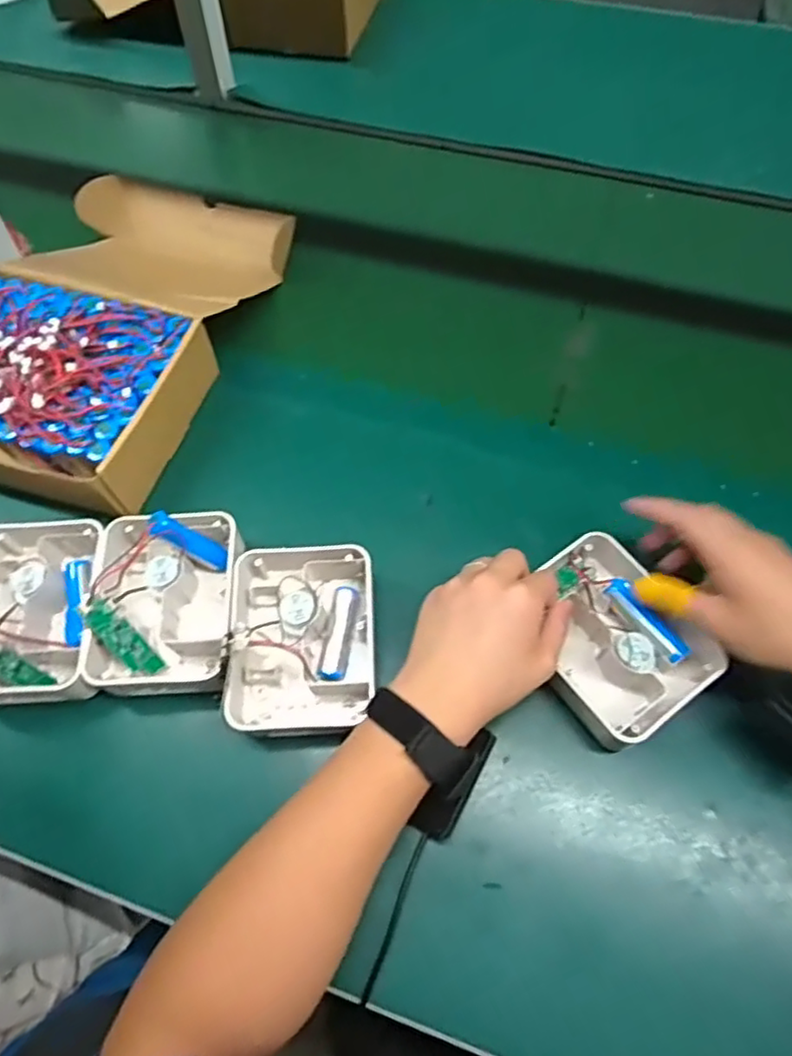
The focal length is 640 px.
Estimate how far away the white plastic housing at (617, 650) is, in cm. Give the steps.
Opposite edges: (545, 563), (675, 716)
Actual size ~ 14.1 cm
Size in pixels = sqrt((675 - 545)**2 + (716 - 563)**2) = 201 px
Depth = focal length * actual size / size in pixels = 640 * 14.1 / 201 = 44.9 cm
